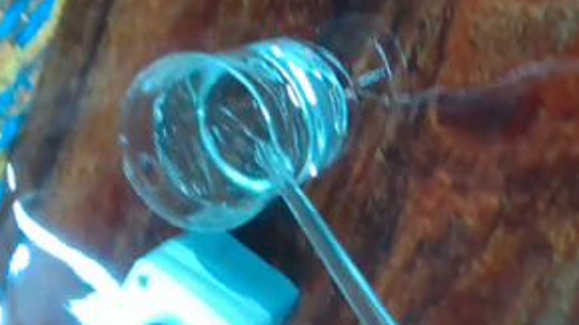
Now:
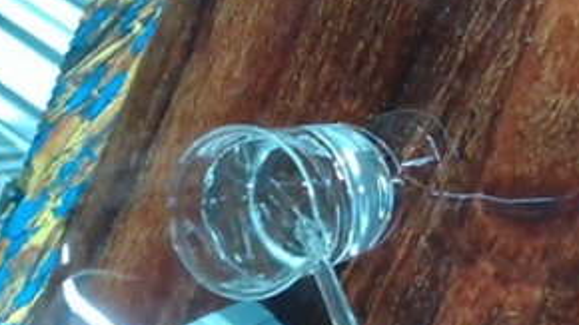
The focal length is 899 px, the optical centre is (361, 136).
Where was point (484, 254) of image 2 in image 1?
[440, 164]
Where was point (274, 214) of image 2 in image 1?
[228, 139]
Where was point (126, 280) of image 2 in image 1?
[78, 209]
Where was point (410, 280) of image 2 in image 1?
[368, 193]
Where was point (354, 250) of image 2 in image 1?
[313, 169]
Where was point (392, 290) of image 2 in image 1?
[351, 204]
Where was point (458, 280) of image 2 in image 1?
[415, 191]
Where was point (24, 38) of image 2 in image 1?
out of view
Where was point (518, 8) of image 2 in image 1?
out of view
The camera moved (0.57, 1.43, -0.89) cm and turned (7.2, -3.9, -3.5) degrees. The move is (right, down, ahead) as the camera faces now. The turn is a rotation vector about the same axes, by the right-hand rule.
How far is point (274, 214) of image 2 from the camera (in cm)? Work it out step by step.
Same point in image 1: (228, 139)
Lens distortion: small
Without the rotation = (228, 139) rotated by (-7.2, 3.9, 3.5) degrees = (286, 246)
Shift in y = 246 − 214 = 32 px
Pixels from centre = 246 − 136 = 110 px
Depth = (focal length × move down − pixels from centre × move ahead) ÷ shift = (899 × 1.43 − 110 × (-0.89)) ÷ 32 = (1285.57 − (-97.9)) ÷ 32 = 1383.47 ÷ 32 = 43.2 cm
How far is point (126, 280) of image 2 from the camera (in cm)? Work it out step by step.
Same point in image 1: (78, 209)
Lens distortion: small
Without the rotation = (78, 209) rotated by (-7.2, 3.9, 3.5) degrees = (132, 306)
Shift in y = 306 − 280 = 26 px
Pixels from centre = 306 − 136 = 170 px
Depth = (focal length × move down − pixels from centre × move ahead) ÷ shift = (899 × 1.43 − 170 × (-0.89)) ÷ 26 = (1285.57 − (-151.3)) ÷ 26 = 1436.87 ÷ 26 = 55.3 cm
